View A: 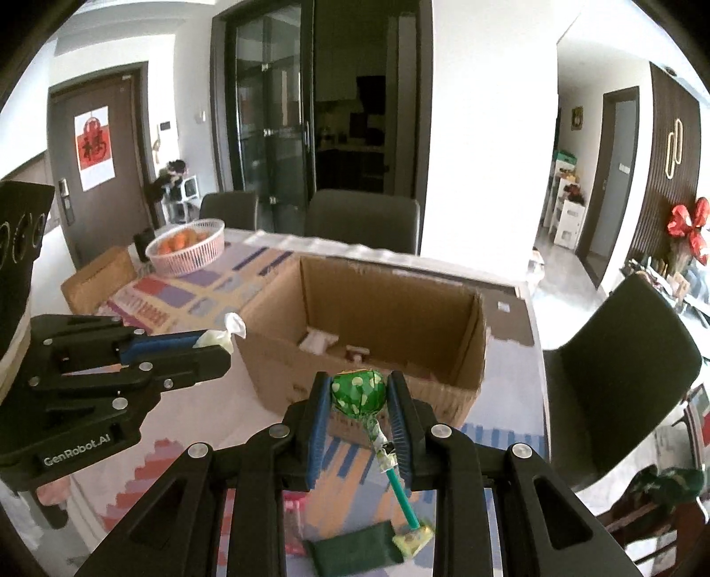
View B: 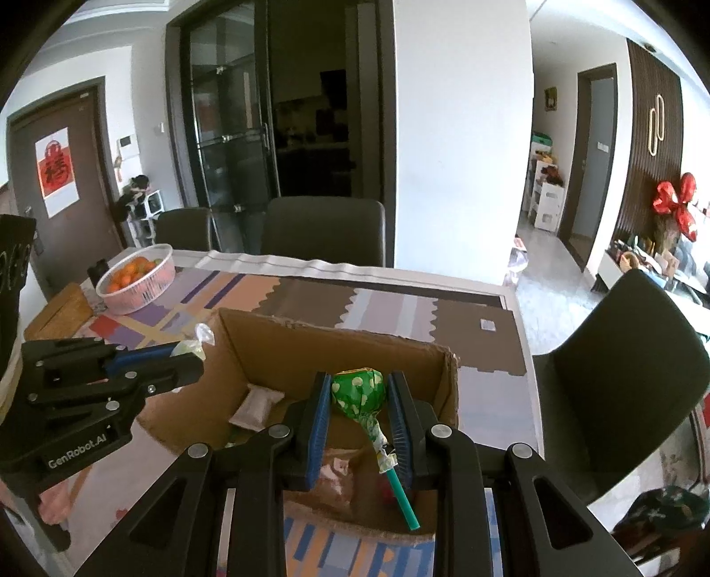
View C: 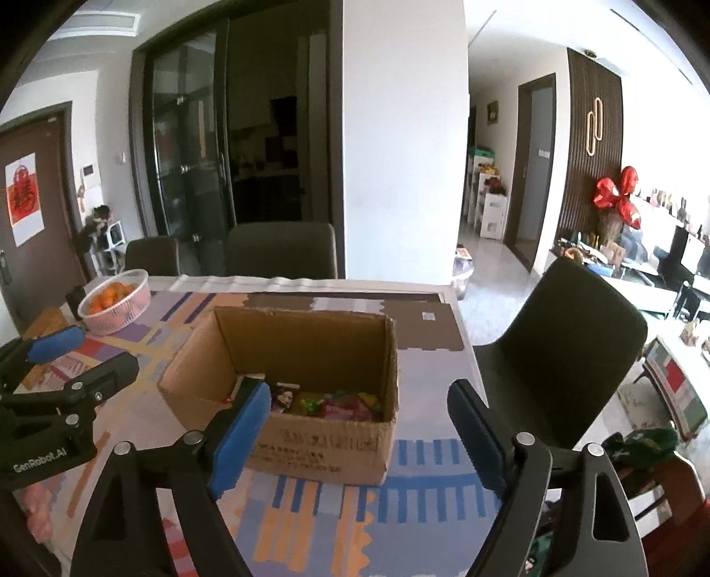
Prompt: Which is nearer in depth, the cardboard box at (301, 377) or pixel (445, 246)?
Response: The cardboard box at (301, 377)

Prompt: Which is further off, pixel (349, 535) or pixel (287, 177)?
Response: Pixel (287, 177)

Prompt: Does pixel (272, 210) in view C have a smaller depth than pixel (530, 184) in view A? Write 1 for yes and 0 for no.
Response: 0

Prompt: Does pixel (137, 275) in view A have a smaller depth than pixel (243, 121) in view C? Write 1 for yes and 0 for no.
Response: 1

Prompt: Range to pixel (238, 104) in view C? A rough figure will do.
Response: 1424 mm

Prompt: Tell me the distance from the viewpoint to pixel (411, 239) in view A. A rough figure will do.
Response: 773 mm

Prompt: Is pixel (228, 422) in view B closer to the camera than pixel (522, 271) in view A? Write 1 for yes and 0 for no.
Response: 1

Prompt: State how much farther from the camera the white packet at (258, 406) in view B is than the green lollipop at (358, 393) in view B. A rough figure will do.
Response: 183 mm

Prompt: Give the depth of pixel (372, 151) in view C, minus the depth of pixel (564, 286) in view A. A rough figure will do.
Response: -817 mm

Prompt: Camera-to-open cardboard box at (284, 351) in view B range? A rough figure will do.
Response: 261 mm

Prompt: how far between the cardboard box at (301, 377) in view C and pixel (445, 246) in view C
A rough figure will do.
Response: 1226 mm

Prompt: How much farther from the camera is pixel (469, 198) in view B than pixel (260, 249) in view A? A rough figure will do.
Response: 390 mm

